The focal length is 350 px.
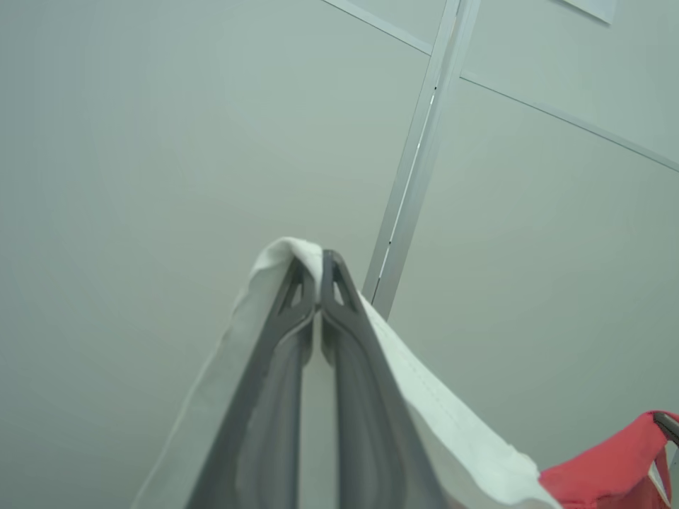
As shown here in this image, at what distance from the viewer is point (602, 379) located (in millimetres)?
966

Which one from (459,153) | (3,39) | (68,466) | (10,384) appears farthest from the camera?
(459,153)

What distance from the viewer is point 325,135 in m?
0.62

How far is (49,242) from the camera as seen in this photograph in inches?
18.34

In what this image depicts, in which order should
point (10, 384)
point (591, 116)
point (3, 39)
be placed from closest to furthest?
point (3, 39) < point (10, 384) < point (591, 116)

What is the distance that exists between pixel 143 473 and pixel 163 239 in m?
0.43

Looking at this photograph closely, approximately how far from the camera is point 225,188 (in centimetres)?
56.2

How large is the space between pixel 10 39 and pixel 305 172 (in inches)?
18.21

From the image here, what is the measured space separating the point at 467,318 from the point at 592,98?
1.979ft

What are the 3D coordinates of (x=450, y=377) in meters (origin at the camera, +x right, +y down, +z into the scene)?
(0.253, 0.281, 0.816)

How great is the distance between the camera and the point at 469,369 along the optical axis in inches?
32.73

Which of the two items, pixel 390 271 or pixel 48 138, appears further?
pixel 390 271

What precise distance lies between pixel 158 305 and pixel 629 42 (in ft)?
4.01

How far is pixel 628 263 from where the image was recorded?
37.37 inches

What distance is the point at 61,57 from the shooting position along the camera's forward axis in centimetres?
42.2

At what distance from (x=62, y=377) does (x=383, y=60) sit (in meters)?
0.79

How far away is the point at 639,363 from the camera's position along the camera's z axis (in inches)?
39.53

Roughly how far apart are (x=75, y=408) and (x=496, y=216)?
2.945 ft

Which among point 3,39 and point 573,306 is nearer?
point 3,39

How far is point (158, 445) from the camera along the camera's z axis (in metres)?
0.59

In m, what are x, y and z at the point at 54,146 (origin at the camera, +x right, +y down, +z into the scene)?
(-0.412, -0.156, 0.446)

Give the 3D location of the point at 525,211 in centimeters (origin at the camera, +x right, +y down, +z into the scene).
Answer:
(42.7, -10.1, 82.4)
